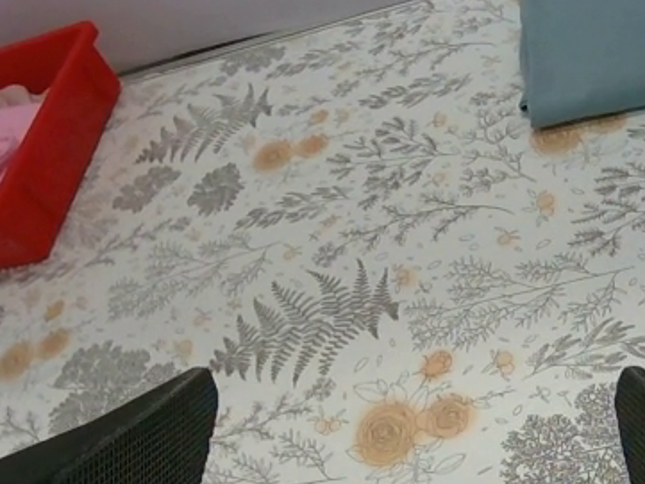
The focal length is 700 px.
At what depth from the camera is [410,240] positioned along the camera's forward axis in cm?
53.0

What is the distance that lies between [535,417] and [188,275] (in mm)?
326

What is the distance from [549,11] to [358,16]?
233 millimetres

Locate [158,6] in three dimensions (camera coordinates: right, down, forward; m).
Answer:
(-0.180, -0.261, 0.832)

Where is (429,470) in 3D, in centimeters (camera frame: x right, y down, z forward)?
(6.4, 13.8, 41.0)

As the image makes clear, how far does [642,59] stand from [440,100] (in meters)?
0.174

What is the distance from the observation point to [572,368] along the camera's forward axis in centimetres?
40.9

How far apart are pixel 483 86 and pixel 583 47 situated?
0.093 meters

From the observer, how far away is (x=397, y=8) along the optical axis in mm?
732

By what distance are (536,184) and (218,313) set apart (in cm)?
26.6

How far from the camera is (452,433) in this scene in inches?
16.48

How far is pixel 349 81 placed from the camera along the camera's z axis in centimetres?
68.9

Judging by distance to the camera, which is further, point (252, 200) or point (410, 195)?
point (252, 200)

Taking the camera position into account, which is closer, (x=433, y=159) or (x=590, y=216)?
(x=590, y=216)

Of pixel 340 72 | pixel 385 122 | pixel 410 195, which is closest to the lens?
pixel 410 195

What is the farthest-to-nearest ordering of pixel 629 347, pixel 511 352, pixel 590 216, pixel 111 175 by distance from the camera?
pixel 111 175 → pixel 590 216 → pixel 511 352 → pixel 629 347

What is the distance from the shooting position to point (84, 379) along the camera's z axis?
1.929 ft

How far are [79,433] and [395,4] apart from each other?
727 millimetres

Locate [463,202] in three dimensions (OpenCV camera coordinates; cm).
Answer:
(10.8, -3.0, 53.1)

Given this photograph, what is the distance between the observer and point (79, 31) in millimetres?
815

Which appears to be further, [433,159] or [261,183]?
[261,183]

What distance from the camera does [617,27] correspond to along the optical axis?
538 millimetres

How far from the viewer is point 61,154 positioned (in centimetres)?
74.7
